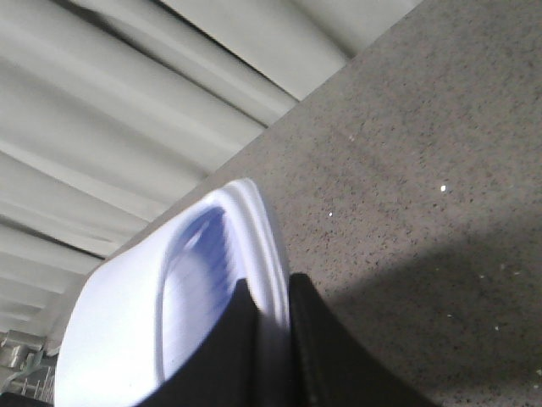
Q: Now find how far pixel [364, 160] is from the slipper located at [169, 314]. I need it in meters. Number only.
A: 0.327
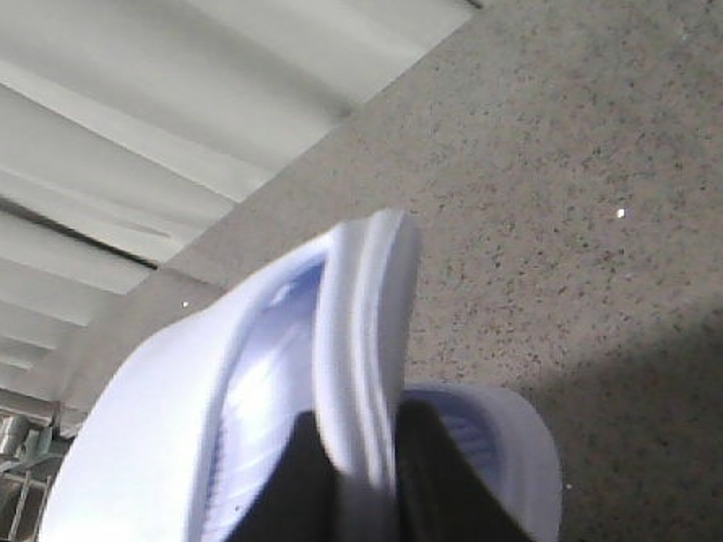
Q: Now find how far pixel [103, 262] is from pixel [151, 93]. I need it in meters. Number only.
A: 0.393
